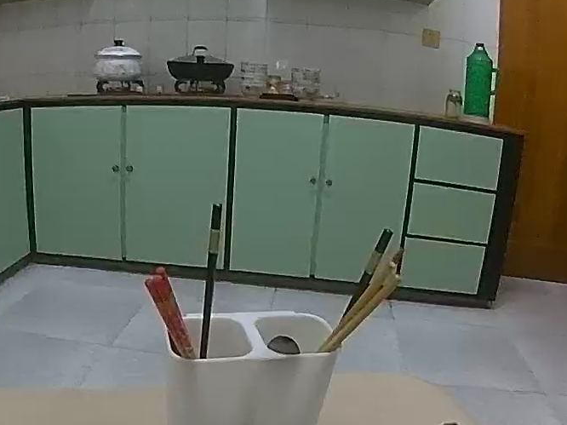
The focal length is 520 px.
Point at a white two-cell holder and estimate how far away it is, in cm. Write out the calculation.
Pixel: (292, 385)
Edge pixels: (255, 384), (329, 382)
Size in the image = √((329 − 255)² + (384 − 382)²) = 74 px
Actual size ≈ 6.7 cm
Distance = focal length × actual size / size in the image = 520 × 6.7 / 74 = 47.1 cm
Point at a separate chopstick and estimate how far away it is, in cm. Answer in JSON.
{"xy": [353, 301], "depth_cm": 42.4}
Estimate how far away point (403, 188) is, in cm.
199.6
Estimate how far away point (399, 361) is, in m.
1.692
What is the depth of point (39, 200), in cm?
233.3
